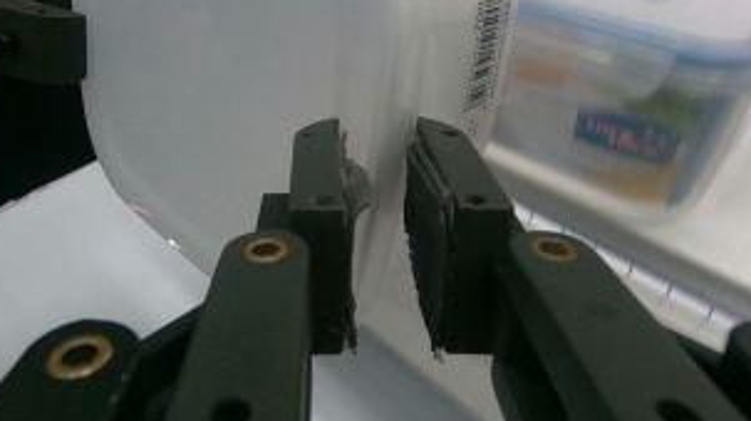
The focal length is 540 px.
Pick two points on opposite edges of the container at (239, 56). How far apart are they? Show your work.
Actual size ~ 13.2 cm
Edges: (88, 20), (492, 118)
Size in pixels = sqrt((492 - 88)**2 + (118 - 20)**2) = 416 px
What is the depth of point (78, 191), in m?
0.534
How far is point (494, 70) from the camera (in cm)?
14.4
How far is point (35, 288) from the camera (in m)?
0.442
